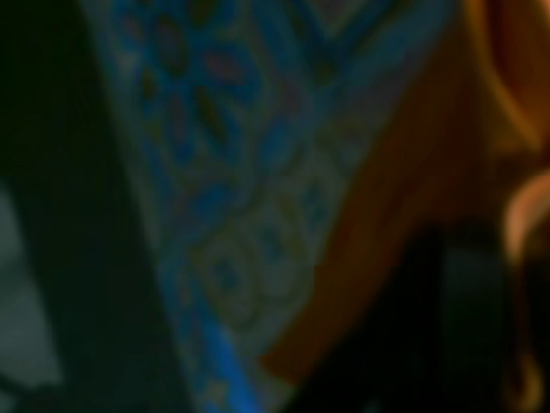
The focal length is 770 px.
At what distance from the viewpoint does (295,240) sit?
20.9 cm

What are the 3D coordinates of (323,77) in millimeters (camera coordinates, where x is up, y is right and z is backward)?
(29, 12, -187)

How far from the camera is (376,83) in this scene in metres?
0.176

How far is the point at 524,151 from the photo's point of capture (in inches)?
4.45

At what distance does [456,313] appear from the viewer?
0.093 meters

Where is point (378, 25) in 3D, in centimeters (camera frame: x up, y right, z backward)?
(3.8, 2.3, -17.2)

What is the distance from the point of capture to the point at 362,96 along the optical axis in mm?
179

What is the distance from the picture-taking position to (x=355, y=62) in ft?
0.585

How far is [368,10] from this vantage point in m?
0.172

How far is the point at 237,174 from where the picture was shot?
0.219 m

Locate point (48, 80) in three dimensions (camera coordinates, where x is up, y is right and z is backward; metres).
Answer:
(0.129, -0.230, -0.959)

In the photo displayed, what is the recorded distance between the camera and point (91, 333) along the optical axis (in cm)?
109.4
